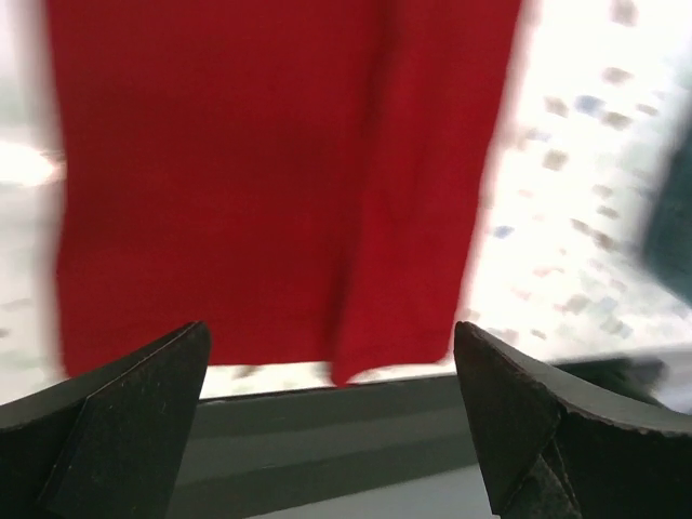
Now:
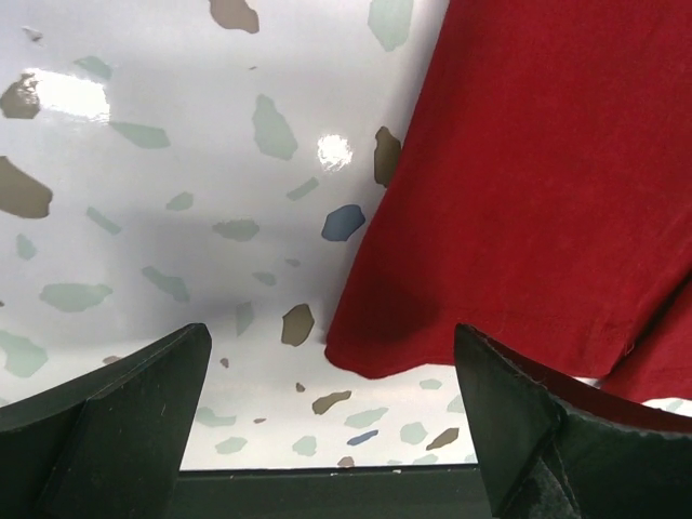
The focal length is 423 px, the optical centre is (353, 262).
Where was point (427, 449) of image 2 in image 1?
[234, 380]
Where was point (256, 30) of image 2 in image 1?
out of view
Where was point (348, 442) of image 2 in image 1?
hidden
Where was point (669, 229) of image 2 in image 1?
[359, 169]
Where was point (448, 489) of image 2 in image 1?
[268, 419]
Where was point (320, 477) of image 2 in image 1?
hidden
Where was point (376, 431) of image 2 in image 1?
hidden
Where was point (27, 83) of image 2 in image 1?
out of view
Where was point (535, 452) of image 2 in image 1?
on the gripper
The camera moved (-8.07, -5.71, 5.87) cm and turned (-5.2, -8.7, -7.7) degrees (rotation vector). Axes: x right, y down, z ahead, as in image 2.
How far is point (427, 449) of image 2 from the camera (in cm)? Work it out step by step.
Same point in image 1: (234, 380)
Lens distortion: small
Without the rotation = (234, 380) rotated by (5.2, 8.7, 7.7) degrees = (291, 325)
Shift in x = 291 - 427 = -136 px
Pixels from centre = 291 - 353 = -62 px
Depth = (focal length * move right - pixels from centre * move ahead) / shift = (423 * (-8.07) - (-62) * 5.87) / (-136) = (-3413.61 - (-363.94)) / (-136) = -3049.67 / (-136) = 22.4 cm
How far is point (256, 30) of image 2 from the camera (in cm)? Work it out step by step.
Same point in image 1: out of view, so can't triangulate
Depth by eye: about 10.8 cm
